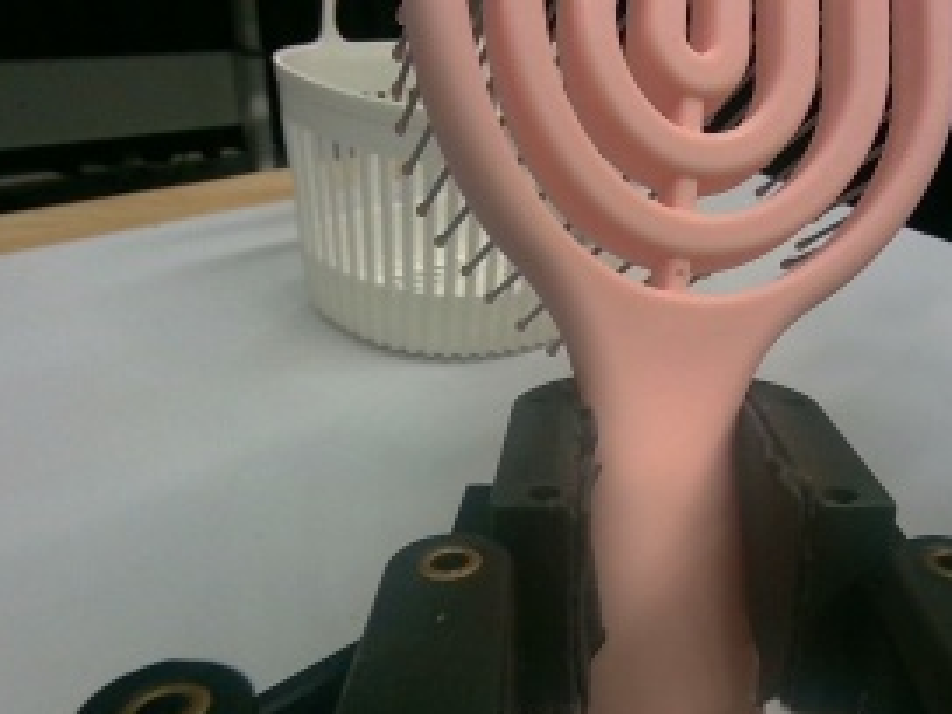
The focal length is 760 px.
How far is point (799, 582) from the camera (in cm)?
7.1
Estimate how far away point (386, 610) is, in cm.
6.3
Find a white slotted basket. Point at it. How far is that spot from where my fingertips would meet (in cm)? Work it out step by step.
Where the fingertips would meet: at (652, 471), depth ~ 11.4 cm
White slotted basket: at (393, 292), depth ~ 29.6 cm
Ahead = object depth - fingertip depth = 29.6 - 11.4 = 18.2 cm
Right of the fingertips ~ -8.5 cm
Down from the fingertips ~ -5.8 cm
Straight-line distance = sqrt(ahead**2 + right**2 + down**2) = sqrt(18.2**2 + (-8.5)**2 + (-5.8)**2) = 20.9 cm
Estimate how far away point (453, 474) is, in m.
0.260
